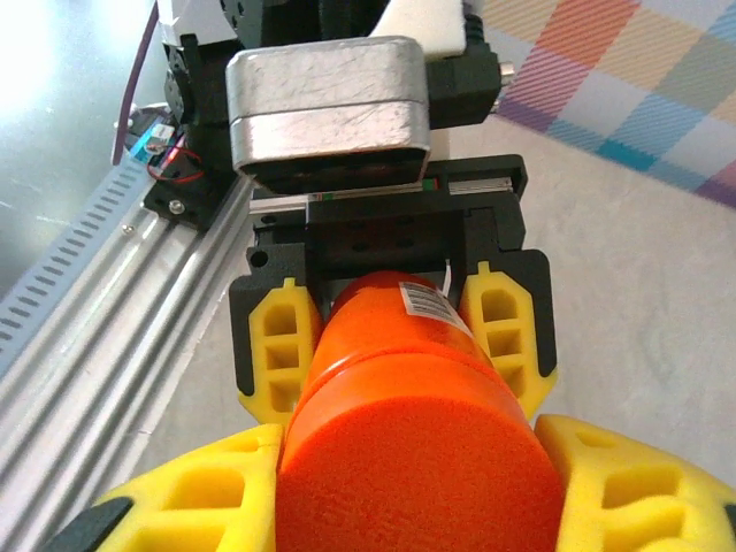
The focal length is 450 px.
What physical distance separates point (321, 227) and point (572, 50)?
61.3 centimetres

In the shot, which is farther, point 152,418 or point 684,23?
point 684,23

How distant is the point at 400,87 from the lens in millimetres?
89

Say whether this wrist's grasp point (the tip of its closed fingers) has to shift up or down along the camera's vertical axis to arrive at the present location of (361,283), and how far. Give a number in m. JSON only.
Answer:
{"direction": "up", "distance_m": 0.033}

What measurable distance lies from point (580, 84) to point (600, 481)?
70.5 centimetres

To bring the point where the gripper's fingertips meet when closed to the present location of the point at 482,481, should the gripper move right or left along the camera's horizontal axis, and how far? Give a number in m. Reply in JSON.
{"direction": "right", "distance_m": 0.017}

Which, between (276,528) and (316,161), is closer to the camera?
(276,528)

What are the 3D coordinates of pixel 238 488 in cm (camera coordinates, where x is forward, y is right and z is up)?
(6.7, -1.8, -3.1)

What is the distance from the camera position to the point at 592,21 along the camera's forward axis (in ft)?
1.86

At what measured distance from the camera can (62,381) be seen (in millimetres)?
359

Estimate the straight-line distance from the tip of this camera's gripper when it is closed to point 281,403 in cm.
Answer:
5.8

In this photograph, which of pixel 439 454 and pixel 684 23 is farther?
pixel 684 23

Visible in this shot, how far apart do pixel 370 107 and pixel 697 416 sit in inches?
21.51

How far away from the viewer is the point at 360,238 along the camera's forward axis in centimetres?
15.5

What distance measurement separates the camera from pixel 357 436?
0.220 feet

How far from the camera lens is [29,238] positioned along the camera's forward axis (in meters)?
0.41

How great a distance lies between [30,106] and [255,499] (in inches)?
22.63

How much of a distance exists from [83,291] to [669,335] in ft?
2.01

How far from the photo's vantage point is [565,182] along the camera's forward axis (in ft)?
1.97

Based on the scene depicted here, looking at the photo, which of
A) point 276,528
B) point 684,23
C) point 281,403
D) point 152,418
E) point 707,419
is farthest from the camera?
point 684,23

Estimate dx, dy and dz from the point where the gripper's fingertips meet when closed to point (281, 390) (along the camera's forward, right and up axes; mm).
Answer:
(50, -27, -1)

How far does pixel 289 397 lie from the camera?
145 mm

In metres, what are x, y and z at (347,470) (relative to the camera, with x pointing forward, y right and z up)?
(0.069, -0.002, -0.030)

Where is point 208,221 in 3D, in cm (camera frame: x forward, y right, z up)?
(44.6, -15.2, 5.6)

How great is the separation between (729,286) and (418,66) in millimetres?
668

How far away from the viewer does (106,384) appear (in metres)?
0.36

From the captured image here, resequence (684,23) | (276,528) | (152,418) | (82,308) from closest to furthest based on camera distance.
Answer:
1. (276,528)
2. (152,418)
3. (82,308)
4. (684,23)
